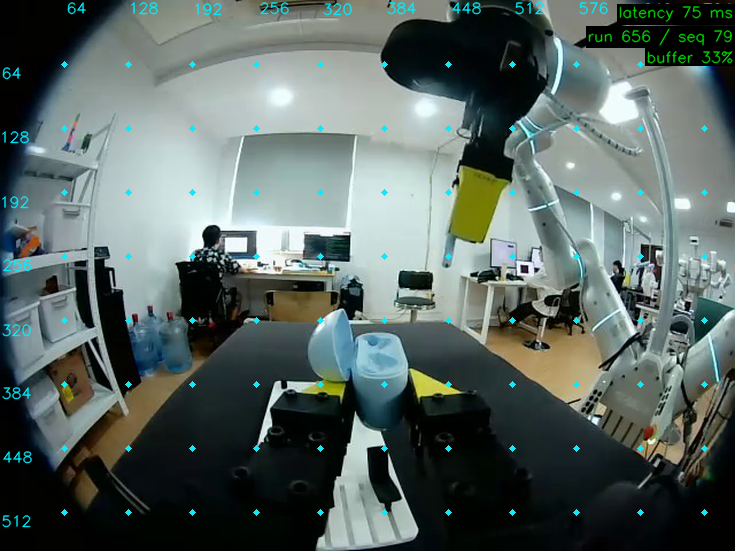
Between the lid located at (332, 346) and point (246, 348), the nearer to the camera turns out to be the lid located at (332, 346).
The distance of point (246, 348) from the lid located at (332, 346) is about 1.7 ft.
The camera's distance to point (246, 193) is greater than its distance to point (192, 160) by 2.5 ft.
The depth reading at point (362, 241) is 9.6 ft.
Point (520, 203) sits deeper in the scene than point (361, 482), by 9.5 ft.
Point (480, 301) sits 9.9 ft from the camera.
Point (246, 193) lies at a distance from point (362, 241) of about 5.4 ft.
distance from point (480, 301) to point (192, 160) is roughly 13.0 ft
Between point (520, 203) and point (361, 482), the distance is 12.7 ft.
